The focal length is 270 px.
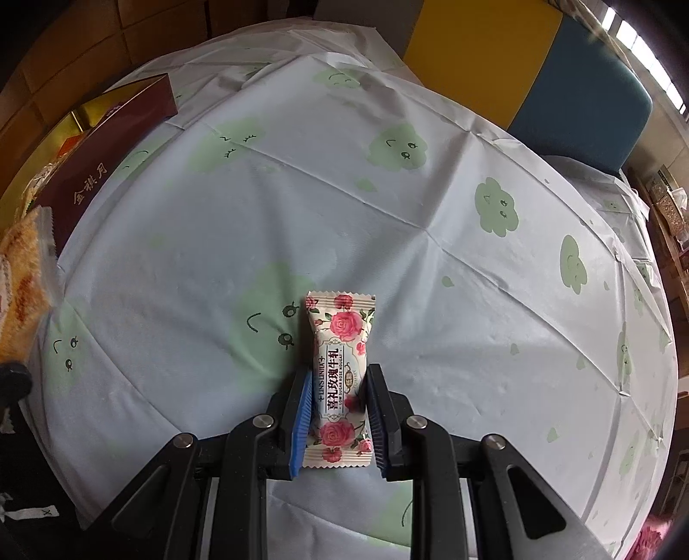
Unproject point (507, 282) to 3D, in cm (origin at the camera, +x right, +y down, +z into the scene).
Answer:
(11.6, -1.3, 15.5)

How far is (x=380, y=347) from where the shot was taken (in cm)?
13.0

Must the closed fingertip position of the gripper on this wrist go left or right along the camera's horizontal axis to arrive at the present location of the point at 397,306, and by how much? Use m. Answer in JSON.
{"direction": "right", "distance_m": 0.030}

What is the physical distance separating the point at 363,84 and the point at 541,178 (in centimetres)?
22.7

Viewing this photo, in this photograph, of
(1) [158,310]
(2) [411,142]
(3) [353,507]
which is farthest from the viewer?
(2) [411,142]

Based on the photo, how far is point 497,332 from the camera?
5.56 inches

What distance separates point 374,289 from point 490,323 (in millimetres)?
76

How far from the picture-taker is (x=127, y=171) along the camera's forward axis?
0.157 metres

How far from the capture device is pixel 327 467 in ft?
0.339

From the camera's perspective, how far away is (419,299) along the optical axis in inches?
5.59

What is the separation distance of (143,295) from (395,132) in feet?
0.745

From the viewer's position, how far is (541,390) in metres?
0.131

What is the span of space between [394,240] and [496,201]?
0.367 ft

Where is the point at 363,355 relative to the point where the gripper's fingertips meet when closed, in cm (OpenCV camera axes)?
(1.0, -1.2, -1.3)

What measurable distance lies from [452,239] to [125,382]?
217mm

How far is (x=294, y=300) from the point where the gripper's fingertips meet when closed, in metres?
0.044

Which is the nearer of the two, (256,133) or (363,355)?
(363,355)

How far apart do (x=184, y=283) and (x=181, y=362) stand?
43 millimetres

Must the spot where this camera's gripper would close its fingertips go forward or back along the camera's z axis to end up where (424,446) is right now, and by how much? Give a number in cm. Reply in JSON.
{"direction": "back", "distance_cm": 6.2}

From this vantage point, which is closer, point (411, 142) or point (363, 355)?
point (363, 355)

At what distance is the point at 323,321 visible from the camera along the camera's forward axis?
12.1cm

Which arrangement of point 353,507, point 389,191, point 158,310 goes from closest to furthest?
point 353,507 → point 158,310 → point 389,191

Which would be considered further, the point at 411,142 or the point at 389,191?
the point at 411,142

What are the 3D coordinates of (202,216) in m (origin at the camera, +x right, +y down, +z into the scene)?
(-0.085, -0.052, 0.144)

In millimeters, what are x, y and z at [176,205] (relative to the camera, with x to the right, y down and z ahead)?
(-108, -63, 144)

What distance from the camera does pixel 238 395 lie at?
11.3 cm

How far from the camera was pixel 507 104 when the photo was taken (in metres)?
0.483
